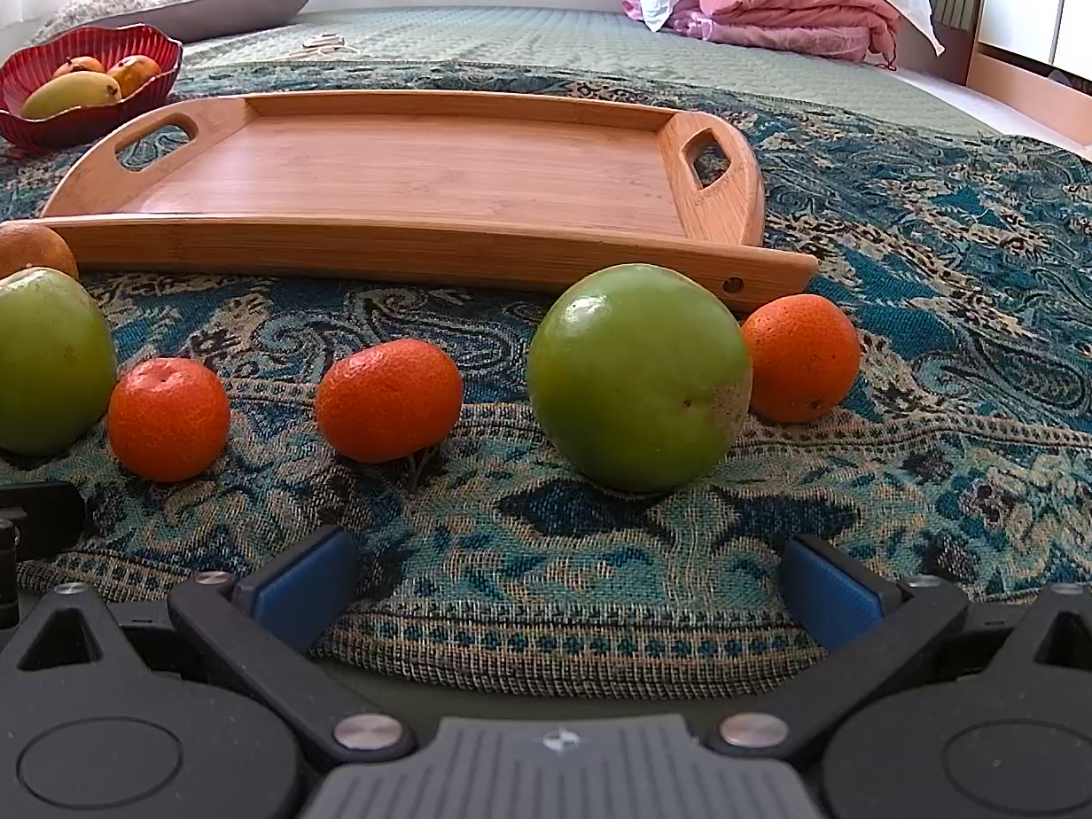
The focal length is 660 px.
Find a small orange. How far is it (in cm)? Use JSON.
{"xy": [392, 399], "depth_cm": 15.6}
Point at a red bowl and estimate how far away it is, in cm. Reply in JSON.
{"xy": [57, 131], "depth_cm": 41.2}
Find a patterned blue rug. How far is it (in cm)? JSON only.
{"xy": [1037, 423], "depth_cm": 19.3}
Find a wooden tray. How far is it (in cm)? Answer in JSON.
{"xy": [525, 191], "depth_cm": 31.7}
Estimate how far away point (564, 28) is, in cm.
115.5
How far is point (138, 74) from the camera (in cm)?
48.7
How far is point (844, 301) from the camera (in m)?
0.254
